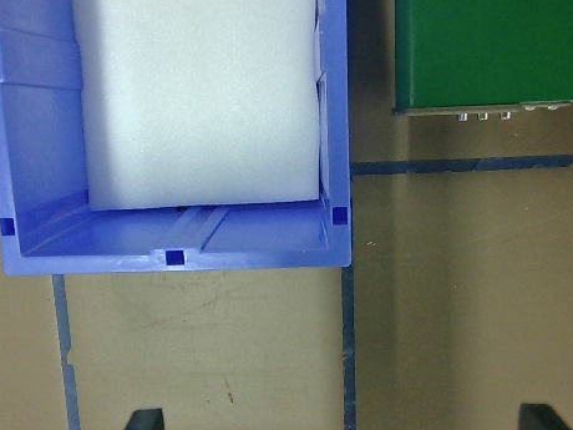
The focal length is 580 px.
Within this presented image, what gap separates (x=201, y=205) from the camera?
16.90 inches

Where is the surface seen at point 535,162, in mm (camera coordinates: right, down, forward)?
(195, -41, 450)

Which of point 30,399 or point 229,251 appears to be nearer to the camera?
point 229,251

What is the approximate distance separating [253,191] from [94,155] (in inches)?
4.71

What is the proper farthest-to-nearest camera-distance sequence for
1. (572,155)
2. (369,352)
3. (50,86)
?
(369,352) → (572,155) → (50,86)

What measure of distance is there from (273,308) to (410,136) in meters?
0.18

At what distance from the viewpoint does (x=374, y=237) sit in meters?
0.47

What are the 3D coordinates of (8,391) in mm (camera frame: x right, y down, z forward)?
(-244, 155, 509)

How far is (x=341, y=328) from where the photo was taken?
0.48 metres

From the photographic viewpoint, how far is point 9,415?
51.3cm

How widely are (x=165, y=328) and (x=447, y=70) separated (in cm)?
30.5

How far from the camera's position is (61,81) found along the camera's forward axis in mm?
390

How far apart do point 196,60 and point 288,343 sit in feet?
0.79

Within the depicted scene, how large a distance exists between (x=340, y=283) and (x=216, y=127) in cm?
16.4

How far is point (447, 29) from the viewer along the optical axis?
1.197 ft

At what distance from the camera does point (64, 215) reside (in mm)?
389

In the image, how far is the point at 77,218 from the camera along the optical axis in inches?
16.05

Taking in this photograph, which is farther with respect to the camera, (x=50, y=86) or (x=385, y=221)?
(x=385, y=221)

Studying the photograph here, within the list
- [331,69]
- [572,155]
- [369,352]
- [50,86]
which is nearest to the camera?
[331,69]

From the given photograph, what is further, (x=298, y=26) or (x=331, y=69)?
(x=298, y=26)

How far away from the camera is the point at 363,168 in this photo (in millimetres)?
456

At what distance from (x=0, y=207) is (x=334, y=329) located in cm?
27.4

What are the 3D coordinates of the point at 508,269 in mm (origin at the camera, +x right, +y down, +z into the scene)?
(181, 45, 468)
